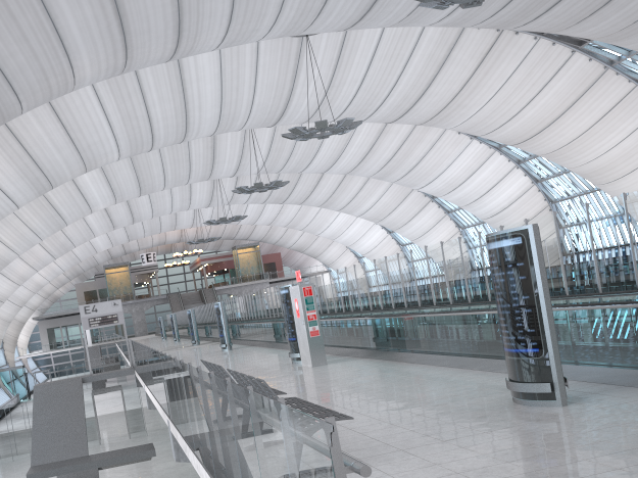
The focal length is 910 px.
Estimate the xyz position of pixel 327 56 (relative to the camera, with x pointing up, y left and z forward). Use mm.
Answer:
(9328, -419, 47242)

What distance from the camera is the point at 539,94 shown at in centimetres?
5185

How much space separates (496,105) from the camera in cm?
5297

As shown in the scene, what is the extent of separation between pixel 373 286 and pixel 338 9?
47.5 ft

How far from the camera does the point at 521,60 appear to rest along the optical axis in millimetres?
49730

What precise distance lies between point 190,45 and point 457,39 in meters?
18.5

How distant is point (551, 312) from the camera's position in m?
9.19

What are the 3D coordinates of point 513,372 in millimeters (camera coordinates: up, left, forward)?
(-1439, -2106, 9710)

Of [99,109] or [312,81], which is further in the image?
[312,81]

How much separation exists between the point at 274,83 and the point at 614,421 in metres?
41.7

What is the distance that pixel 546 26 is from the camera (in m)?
39.2

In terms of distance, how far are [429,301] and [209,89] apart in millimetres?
29524

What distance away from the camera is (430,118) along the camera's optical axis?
5532 centimetres

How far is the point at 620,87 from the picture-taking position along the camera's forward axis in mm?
51167

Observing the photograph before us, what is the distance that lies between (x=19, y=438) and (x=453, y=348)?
42.1 meters

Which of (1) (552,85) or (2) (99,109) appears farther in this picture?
(1) (552,85)

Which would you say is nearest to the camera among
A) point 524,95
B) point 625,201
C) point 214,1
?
point 625,201

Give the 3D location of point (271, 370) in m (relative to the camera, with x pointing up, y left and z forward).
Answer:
(-3.02, 1.10, 20.69)

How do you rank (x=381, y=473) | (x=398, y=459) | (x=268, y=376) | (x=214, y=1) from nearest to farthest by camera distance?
(x=381, y=473)
(x=398, y=459)
(x=268, y=376)
(x=214, y=1)

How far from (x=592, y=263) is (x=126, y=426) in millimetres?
50654

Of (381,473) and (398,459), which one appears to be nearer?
(381,473)

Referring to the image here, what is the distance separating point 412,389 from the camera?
12.6 metres

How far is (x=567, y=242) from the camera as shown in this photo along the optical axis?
45.4 ft
